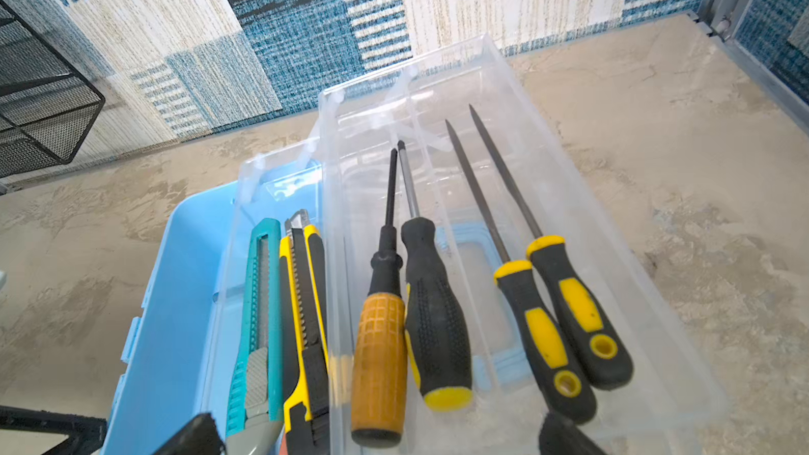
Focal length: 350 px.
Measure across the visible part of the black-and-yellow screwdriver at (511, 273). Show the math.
True size ≈ 1.7 cm
Endpoints: (495, 281), (530, 264)
Size in the image = √((530 - 495)² + (281 - 264)²) = 39 px
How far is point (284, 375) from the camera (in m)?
0.186
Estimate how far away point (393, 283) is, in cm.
16.1
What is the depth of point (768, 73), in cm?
36.5
